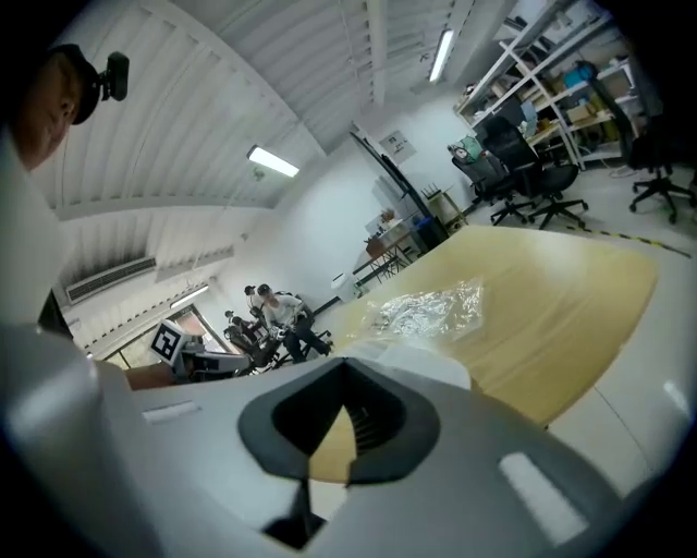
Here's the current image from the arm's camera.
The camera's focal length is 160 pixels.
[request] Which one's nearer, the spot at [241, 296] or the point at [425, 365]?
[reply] the point at [425, 365]
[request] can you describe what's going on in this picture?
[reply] it's a tilted fisheye view of a bright workshop or office with white walls and a ribbed white ceiling. a light wooden table with some crinkly clear plastic on it sits in front of the gripper, with black office chairs and cluttered shelves behind. someone in a dark cap is close by on the left, and more people are sitting in the background.
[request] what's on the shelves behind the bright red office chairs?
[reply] the office chairs there are black, not red, and the shelves hold boxes and assorted clutter.
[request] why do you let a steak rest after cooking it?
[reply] so it keeps more of its juices when you cut it
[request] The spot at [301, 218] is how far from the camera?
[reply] 352 cm
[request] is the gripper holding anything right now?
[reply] no, there's nothing between its jaws.
